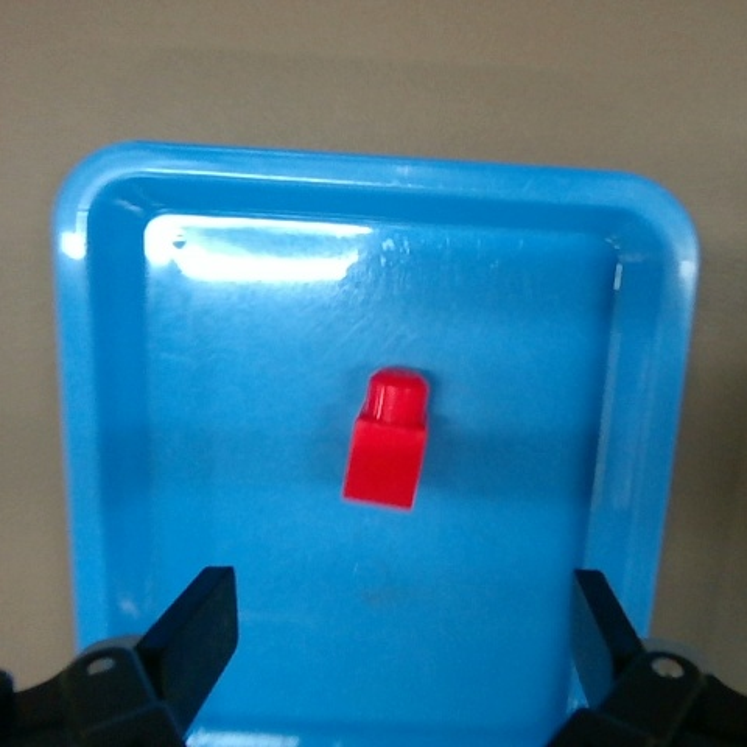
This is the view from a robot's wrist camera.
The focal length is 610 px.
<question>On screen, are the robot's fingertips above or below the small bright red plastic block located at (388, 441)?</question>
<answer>Below.</answer>
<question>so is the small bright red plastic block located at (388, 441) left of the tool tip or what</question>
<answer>Yes.</answer>
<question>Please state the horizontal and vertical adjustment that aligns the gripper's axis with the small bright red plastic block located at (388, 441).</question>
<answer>0.012 m left, then 0.028 m up.</answer>
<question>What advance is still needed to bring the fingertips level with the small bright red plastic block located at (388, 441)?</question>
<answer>0.098 m.</answer>
